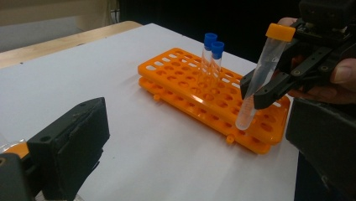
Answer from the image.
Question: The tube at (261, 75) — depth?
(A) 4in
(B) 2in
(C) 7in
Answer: C

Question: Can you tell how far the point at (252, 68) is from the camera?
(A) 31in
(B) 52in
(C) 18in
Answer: C

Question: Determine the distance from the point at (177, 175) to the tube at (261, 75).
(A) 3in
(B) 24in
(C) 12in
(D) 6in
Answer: D

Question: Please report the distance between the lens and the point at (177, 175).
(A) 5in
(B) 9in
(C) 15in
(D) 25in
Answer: B

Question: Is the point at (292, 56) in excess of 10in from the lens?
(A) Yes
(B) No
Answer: B

